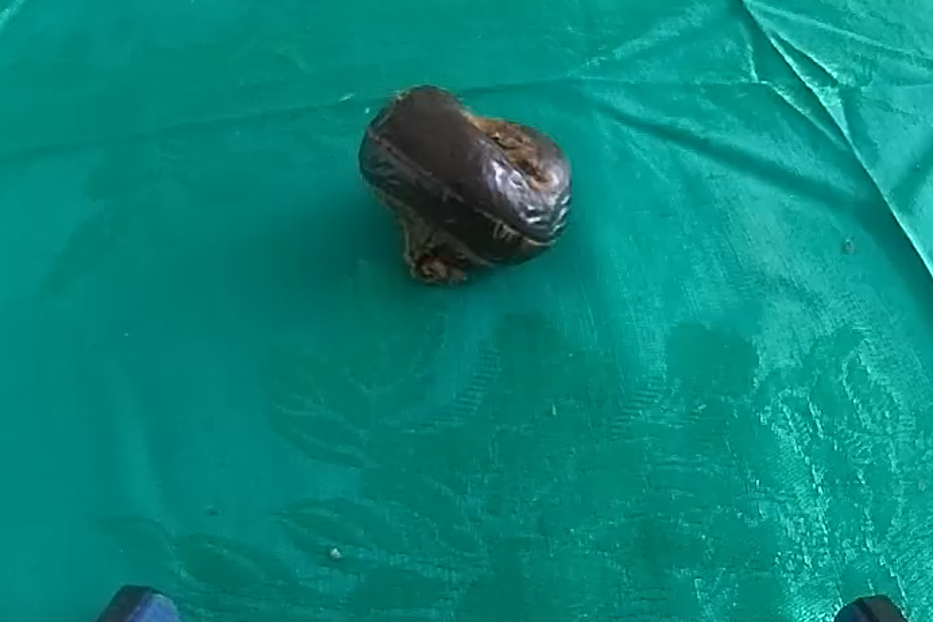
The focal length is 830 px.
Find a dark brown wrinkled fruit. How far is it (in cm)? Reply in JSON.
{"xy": [473, 188], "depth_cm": 13.6}
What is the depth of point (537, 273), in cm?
15.6
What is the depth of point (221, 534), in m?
0.124
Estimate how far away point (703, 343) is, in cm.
14.6
